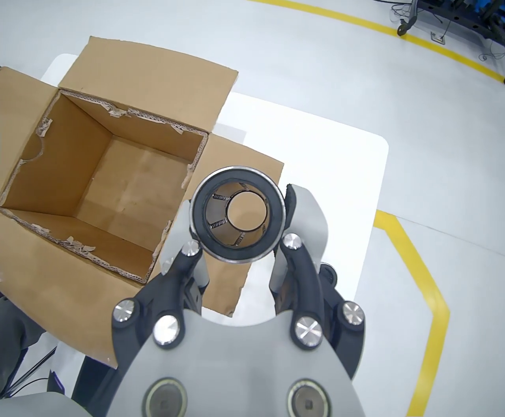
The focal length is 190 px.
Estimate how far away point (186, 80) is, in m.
0.296
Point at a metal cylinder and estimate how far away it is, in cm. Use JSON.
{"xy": [237, 209], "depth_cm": 26.3}
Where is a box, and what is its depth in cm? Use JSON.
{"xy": [102, 156], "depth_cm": 44.7}
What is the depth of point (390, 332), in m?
0.836
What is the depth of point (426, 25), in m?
1.273
